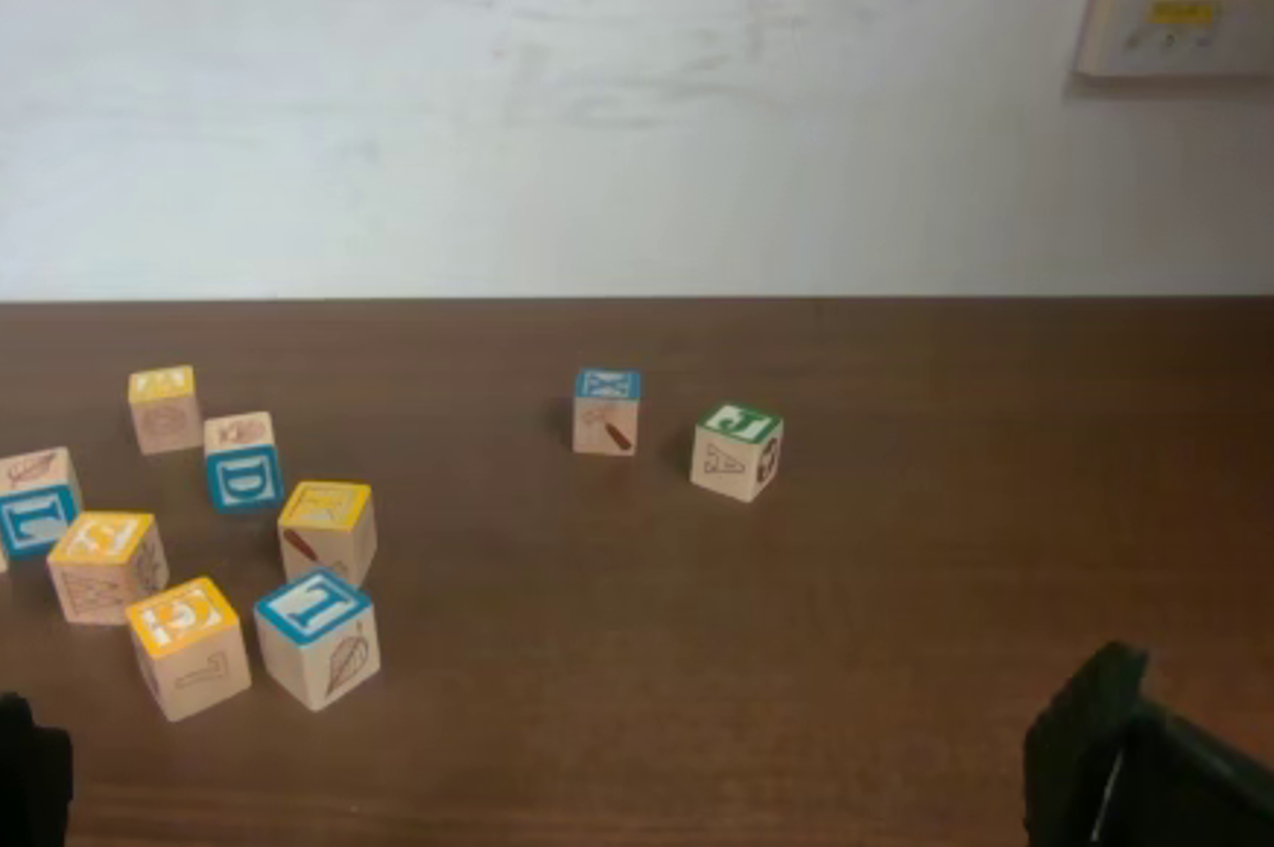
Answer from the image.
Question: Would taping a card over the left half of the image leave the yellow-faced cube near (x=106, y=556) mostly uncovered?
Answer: no

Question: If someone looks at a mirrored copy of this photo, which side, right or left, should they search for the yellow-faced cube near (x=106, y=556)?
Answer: right

